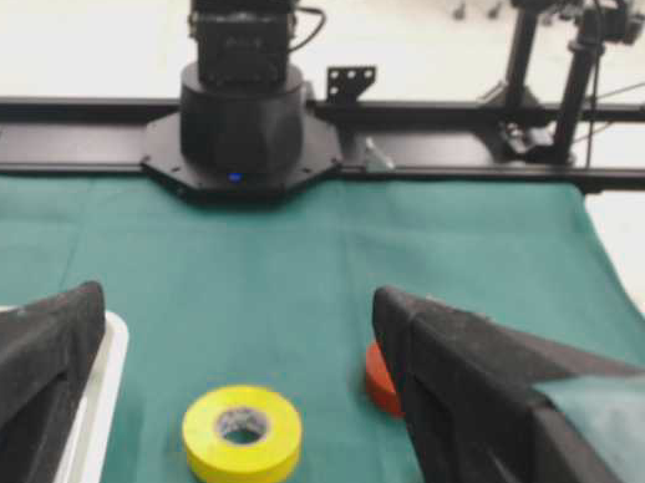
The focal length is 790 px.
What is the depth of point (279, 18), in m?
0.724
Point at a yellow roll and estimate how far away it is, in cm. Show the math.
Position in the image: (253, 466)
Edge pixels: (183, 439), (300, 439)
Apparent span = 300 - 183 = 117 px
Actual span ≈ 7.3 cm
Distance = focal length · actual span / apparent span = 790 · 7.3 / 117 = 49.3 cm
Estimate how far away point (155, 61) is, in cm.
309.2
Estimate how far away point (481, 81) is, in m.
2.880
